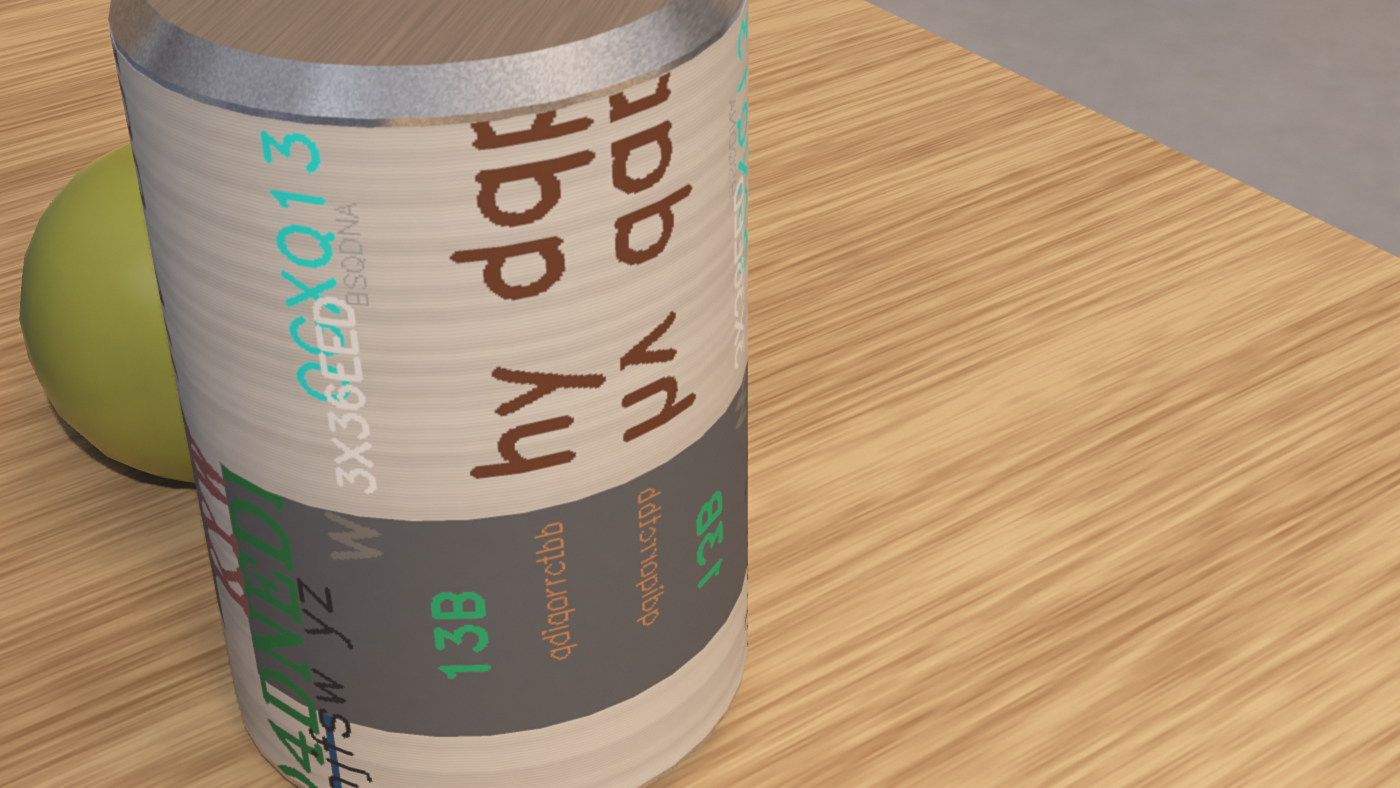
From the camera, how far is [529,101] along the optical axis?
20.3 centimetres

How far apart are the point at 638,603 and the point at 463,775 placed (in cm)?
3.2

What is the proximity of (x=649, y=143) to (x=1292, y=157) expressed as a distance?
1.77 m

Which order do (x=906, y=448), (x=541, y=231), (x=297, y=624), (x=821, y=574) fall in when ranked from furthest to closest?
(x=906, y=448)
(x=821, y=574)
(x=297, y=624)
(x=541, y=231)

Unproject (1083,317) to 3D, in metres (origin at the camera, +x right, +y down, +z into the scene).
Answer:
(0.072, -0.014, 0.370)

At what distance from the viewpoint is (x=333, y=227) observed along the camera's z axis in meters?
0.21

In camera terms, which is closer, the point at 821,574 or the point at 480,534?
the point at 480,534

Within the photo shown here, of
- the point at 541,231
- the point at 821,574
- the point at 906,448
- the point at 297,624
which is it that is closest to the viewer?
the point at 541,231

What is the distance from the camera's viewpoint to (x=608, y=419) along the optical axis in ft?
0.75

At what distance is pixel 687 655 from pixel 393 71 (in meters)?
0.09

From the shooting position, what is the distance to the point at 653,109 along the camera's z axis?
0.696ft

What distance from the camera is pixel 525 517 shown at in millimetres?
230

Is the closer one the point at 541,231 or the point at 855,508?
the point at 541,231

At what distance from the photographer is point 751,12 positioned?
0.49 m

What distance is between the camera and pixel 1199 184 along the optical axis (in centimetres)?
41.4

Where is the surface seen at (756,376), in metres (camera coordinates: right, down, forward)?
(0.010, -0.003, 0.355)

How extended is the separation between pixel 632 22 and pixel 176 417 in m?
0.12

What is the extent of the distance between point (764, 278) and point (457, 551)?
16.3 centimetres

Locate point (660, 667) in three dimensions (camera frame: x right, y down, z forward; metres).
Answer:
(-0.005, 0.035, 0.255)

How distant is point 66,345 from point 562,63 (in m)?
0.13

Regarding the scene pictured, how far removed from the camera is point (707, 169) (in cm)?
22.5

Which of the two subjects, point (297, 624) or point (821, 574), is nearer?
point (297, 624)

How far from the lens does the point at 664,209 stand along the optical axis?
0.22 metres
